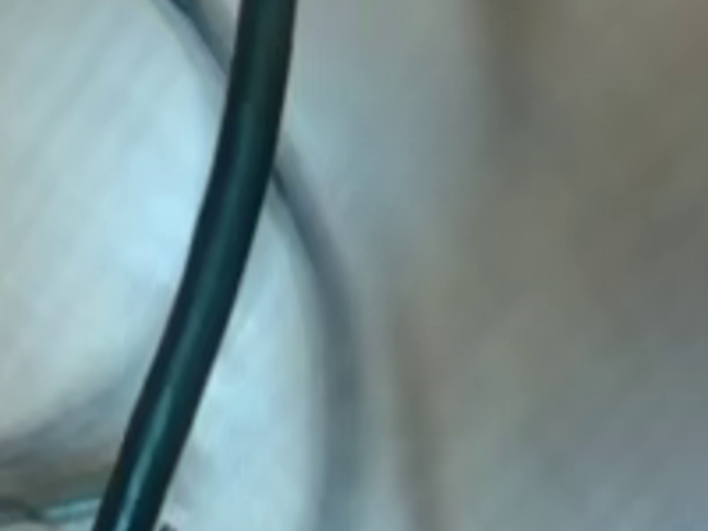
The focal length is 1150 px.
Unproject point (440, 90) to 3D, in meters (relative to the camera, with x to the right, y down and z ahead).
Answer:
(0.017, -0.036, 0.244)

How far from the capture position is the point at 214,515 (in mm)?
256

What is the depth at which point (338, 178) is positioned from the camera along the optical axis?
0.247 m

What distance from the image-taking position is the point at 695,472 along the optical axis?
9.89 inches

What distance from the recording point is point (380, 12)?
0.243 m

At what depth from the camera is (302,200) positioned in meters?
0.247

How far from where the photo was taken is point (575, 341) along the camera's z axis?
0.817 ft

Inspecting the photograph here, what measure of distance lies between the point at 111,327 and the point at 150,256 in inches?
0.72

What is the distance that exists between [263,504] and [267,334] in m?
0.038

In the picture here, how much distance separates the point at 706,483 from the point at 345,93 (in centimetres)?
10.7

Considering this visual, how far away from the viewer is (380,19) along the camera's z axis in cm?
24.3

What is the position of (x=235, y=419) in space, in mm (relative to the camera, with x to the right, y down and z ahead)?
(-27, 34, 253)

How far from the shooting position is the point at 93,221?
24.9 cm

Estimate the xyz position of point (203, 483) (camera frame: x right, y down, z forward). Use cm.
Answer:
(-3.4, 4.8, 25.5)

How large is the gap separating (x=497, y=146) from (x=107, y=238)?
85 mm

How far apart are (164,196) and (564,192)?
83 mm

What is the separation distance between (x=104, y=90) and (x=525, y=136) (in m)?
0.089

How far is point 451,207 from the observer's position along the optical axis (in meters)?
0.247
